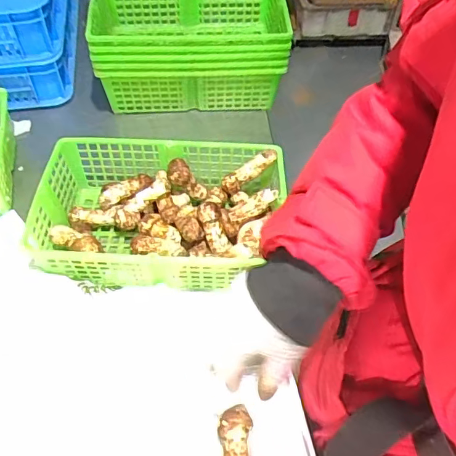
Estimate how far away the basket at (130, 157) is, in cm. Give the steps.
Opposite edges: (36, 189), (285, 199)
Real size ≈ 36.5 cm
Size in the image = sqrt((285 - 36)^2 + (199 - 189)^2) = 249 px
Focal length ≈ 470 px
Distance from the camera = focal length * real size / size in the image = 470 * 36.5 / 249 = 68.9 cm
